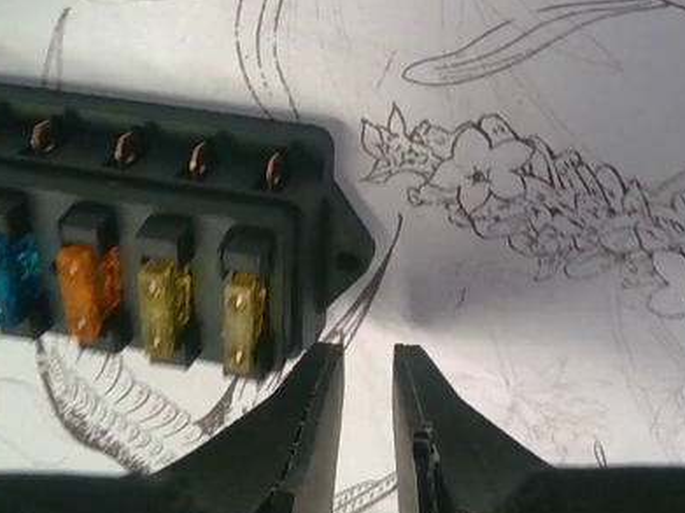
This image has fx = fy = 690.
est. distance pixel (x=288, y=251) to pixel (x=18, y=216) (cm) = 5.1
pixel (x=559, y=198) z distance from camera (cm) = 13.7
nearest pick (pixel (x=18, y=216), pixel (x=487, y=380)) = pixel (x=18, y=216)
farther item, pixel (x=430, y=58) vs pixel (x=628, y=351) = pixel (x=628, y=351)
